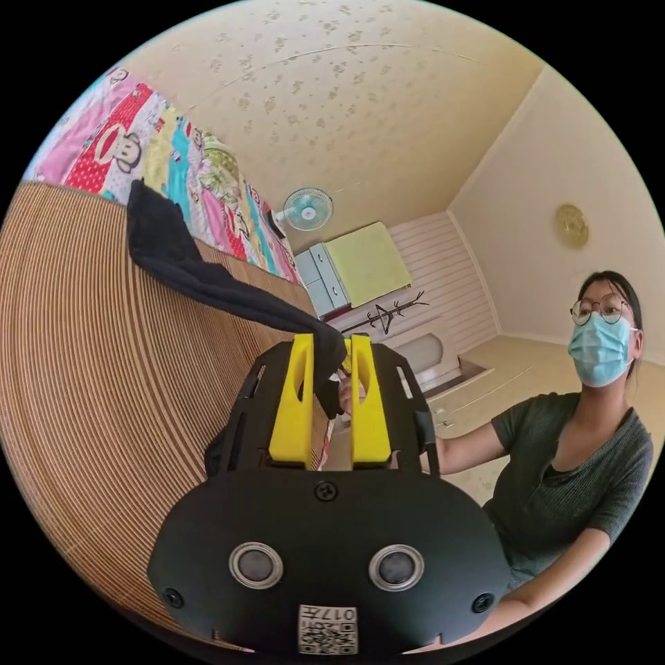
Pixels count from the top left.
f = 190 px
Of the spot at (416, 268) and the spot at (301, 193), the lower depth value goes to the spot at (301, 193).
Comparing how far the spot at (166, 403) and the spot at (406, 297) are from the camera, the farther is the spot at (406, 297).
The range from the camera to the spot at (463, 287) is 2.73 meters.
Measured from the camera, the spot at (442, 300) is 2.79 meters away.
As the crow flies, the spot at (406, 297) to the spot at (442, 300) is 0.63 meters.
From the lens, the spot at (456, 315) is about 2.80 meters away.
